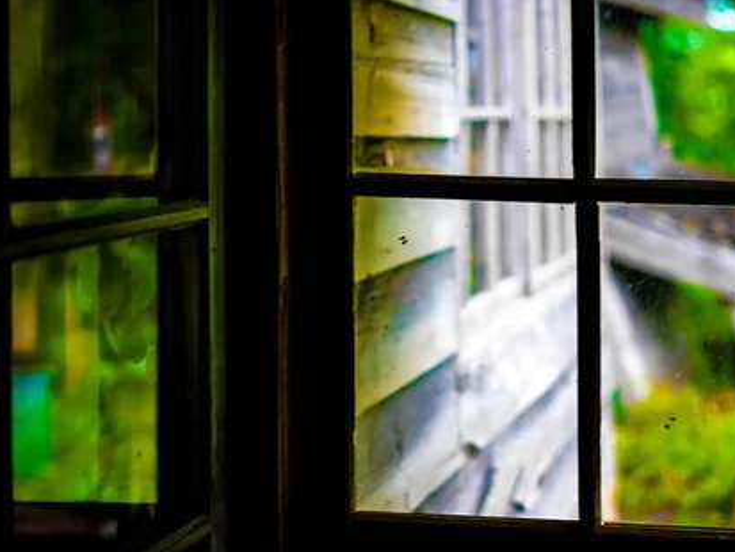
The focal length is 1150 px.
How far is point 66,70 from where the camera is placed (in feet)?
5.22

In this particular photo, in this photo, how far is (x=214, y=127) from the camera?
1.42m

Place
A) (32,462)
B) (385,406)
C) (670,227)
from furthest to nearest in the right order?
(670,227), (385,406), (32,462)

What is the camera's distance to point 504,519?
147 cm

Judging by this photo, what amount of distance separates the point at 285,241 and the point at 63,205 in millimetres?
287

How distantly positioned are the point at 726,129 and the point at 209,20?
1775 mm

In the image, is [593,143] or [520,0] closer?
[593,143]

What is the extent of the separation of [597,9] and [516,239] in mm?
1994

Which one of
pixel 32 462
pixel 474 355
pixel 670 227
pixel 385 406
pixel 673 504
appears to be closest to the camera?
pixel 32 462

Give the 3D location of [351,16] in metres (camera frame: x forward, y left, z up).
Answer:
(1.49, 0.02, 0.34)

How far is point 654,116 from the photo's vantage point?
2709mm

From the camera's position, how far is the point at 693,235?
354 cm

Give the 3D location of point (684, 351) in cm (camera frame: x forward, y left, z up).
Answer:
(191, -53, -13)

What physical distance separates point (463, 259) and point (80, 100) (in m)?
1.00

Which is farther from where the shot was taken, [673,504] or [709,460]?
[709,460]

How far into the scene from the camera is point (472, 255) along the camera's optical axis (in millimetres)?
2883

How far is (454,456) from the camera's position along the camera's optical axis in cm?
208

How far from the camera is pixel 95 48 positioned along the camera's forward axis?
5.49 feet

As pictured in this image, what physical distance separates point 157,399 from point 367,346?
319 millimetres

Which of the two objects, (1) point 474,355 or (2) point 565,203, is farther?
(1) point 474,355

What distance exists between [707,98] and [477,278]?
0.76 m

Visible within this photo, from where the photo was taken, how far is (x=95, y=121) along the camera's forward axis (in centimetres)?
161

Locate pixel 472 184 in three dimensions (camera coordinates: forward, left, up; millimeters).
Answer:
(1424, -130, 113)
